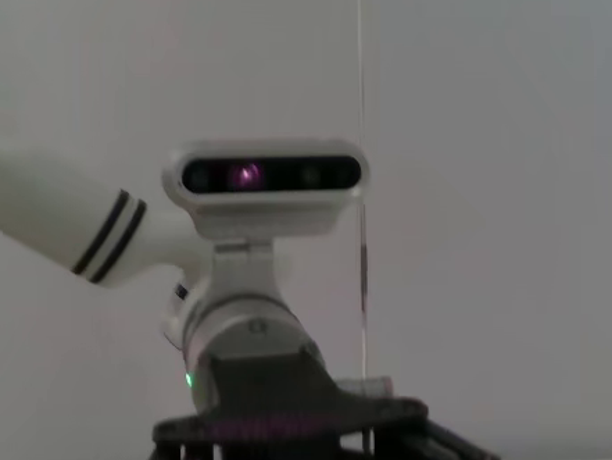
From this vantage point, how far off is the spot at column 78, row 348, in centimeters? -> 72.9 centimeters
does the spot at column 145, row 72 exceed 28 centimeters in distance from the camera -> Yes
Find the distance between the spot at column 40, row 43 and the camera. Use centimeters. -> 69.9 centimeters
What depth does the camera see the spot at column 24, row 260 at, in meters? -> 0.720 meters
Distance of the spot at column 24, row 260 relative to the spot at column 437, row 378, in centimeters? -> 36.9 centimeters
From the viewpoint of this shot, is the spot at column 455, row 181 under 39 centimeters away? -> No
